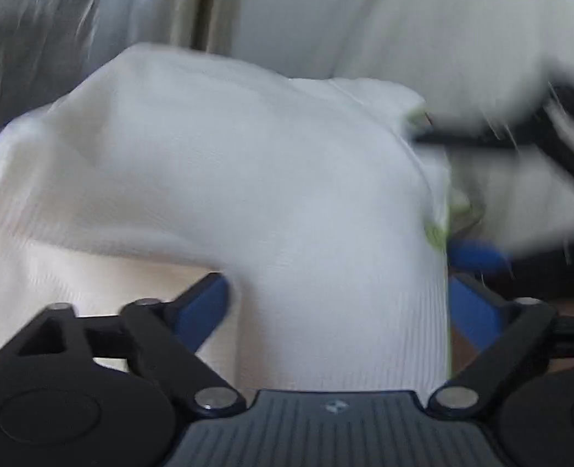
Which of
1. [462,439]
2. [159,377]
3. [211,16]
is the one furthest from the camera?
[211,16]

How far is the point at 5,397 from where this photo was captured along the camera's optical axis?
5.8 centimetres

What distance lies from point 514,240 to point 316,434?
75.8 centimetres

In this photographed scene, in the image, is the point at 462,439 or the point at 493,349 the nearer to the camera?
the point at 462,439

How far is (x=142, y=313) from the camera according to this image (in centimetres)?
9.8

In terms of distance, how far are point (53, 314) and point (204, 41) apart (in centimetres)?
94.4

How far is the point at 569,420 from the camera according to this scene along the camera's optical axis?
4.9 cm

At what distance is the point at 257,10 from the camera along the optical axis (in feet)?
3.31

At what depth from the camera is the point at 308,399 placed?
0.07m

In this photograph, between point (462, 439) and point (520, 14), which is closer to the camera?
point (462, 439)

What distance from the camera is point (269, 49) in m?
1.03

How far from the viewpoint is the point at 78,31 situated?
0.64m

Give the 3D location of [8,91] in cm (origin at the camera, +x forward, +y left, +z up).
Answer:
(51.2, 44.6, 20.5)

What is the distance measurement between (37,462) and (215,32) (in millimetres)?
1029

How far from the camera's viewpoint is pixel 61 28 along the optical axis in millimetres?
590

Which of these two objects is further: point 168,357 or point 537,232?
point 537,232

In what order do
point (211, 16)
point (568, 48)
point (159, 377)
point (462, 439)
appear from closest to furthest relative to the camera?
point (462, 439), point (159, 377), point (568, 48), point (211, 16)

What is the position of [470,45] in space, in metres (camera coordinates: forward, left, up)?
(0.642, -0.332, 0.339)

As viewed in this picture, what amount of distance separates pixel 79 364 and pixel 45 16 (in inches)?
27.79

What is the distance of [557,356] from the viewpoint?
82mm

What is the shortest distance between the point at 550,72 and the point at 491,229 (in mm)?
323

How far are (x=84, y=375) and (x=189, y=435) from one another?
0.03m

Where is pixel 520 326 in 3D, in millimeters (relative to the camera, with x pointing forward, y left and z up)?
(83, -53, -23)
